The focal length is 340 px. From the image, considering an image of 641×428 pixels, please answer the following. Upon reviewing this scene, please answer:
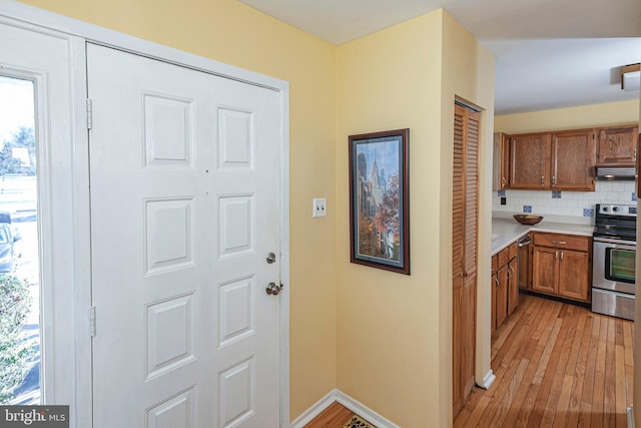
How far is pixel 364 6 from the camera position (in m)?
1.67

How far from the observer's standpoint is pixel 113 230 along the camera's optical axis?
4.22 ft

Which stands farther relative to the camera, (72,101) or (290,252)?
(290,252)

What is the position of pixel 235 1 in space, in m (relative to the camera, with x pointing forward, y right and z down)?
(1.61, -0.40, -1.00)

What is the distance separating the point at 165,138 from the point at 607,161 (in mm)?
4446

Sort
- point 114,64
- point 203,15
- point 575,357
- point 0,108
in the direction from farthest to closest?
1. point 575,357
2. point 203,15
3. point 114,64
4. point 0,108

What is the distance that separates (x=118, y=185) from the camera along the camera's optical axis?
129 cm

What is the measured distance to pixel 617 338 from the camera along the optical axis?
3.13 metres

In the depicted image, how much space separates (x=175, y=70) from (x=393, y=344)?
71.3 inches

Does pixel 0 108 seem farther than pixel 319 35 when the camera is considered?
No

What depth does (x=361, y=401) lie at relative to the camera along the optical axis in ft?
7.16

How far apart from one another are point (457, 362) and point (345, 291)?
0.81 m

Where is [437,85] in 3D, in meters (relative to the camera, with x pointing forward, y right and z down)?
(1.73, 0.59, -0.65)

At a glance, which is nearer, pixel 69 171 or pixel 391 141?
pixel 69 171

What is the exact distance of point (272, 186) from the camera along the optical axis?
1.83 meters

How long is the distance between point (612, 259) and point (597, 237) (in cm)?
26

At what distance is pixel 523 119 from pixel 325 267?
379cm

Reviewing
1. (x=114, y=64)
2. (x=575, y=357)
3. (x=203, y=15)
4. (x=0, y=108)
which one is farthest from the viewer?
(x=575, y=357)

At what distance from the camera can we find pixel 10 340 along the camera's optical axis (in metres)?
1.12

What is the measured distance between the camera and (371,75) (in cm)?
201

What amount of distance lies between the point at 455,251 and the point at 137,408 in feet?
5.78

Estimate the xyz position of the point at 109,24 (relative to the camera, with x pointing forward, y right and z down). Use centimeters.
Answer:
(124, -76, -69)

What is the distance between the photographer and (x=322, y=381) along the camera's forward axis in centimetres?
223
